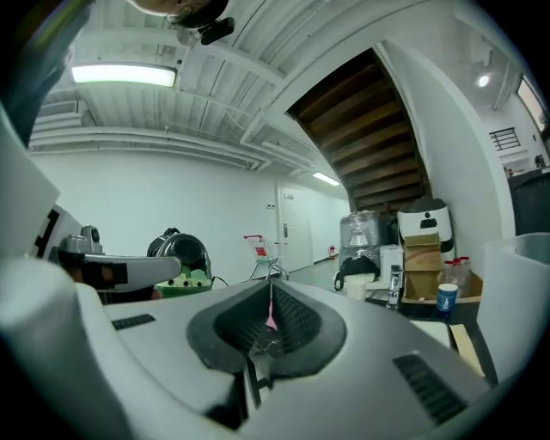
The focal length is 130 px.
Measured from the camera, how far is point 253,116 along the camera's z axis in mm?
1406

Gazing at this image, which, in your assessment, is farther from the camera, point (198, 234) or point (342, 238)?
point (198, 234)

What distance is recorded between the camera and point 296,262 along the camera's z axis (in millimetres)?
2953

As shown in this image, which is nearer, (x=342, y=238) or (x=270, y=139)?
(x=342, y=238)

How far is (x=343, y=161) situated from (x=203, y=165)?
7.565ft

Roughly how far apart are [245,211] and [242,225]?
26.4cm

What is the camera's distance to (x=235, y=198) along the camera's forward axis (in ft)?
7.592

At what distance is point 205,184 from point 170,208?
0.684 m

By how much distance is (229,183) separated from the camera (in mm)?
2277

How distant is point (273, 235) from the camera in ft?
8.781

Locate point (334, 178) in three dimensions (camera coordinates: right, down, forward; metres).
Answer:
(1.825, -1.129, 3.535)

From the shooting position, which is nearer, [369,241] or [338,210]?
[369,241]

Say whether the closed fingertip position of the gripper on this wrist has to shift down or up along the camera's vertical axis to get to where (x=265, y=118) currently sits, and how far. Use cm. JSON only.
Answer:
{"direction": "up", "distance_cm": 132.4}

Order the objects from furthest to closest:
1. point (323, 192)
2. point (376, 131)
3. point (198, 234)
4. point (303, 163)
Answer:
point (323, 192) > point (303, 163) > point (198, 234) > point (376, 131)

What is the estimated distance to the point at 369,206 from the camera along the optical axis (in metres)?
2.152

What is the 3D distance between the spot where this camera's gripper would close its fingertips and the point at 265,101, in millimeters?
1763

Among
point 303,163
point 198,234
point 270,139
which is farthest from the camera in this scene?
point 303,163

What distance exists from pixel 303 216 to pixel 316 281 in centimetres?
167.5

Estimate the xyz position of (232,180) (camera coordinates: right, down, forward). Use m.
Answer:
(-0.744, -0.665, 2.315)

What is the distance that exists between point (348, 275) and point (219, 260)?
1.819 meters

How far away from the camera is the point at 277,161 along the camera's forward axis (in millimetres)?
2460

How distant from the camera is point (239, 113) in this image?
1553mm

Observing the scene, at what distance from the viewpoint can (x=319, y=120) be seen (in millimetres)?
1450

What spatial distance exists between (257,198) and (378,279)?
229.6 cm

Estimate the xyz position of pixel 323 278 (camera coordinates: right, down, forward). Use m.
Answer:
(0.993, 1.197, 2.309)

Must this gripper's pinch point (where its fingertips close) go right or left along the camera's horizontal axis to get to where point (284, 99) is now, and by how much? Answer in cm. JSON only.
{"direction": "right", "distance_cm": 13.6}

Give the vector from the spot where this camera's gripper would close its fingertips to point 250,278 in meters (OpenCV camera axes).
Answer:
(-0.390, 1.067, 2.090)
